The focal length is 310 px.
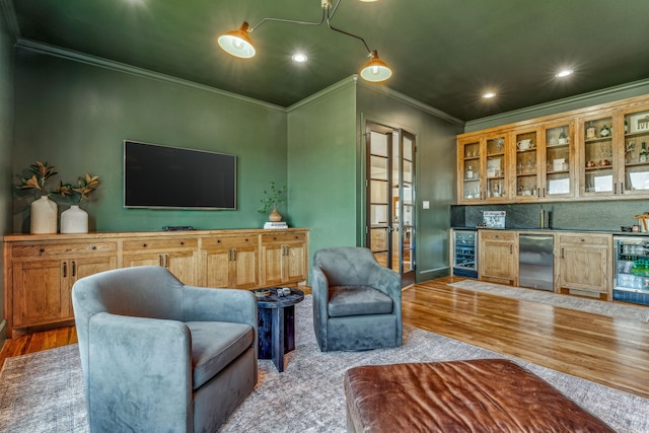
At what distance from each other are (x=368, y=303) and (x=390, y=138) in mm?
2921

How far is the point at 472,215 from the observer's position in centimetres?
596

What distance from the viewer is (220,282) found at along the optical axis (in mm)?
3949

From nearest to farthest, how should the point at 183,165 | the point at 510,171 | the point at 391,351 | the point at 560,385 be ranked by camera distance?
the point at 560,385
the point at 391,351
the point at 183,165
the point at 510,171

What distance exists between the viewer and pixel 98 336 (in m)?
1.34

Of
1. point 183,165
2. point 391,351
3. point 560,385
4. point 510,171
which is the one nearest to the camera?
point 560,385

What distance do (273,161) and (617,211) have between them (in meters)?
5.24

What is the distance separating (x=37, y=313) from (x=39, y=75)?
98.1 inches

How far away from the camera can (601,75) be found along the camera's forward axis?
403 cm

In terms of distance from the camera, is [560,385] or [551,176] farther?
[551,176]

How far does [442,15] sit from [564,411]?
10.3 feet

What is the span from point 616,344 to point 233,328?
10.4 feet

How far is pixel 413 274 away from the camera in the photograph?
485cm

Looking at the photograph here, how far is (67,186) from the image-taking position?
331cm

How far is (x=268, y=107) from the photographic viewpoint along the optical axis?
5.04 metres

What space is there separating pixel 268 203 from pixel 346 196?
147 cm

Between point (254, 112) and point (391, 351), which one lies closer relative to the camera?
point (391, 351)

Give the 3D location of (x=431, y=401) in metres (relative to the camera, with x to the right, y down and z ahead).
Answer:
(0.39, 0.67, 1.11)

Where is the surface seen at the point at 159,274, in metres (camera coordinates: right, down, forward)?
(-1.07, 0.38, 2.00)

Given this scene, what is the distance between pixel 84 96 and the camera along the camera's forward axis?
352 centimetres

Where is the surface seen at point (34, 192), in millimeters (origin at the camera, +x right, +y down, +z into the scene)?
(-3066, -258, 3248)

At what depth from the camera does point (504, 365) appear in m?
1.39
